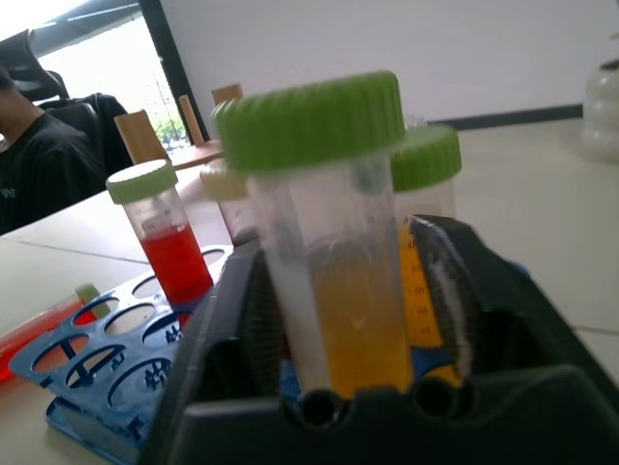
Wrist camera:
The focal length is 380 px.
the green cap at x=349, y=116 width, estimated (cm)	1.3
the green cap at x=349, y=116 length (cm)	3.4
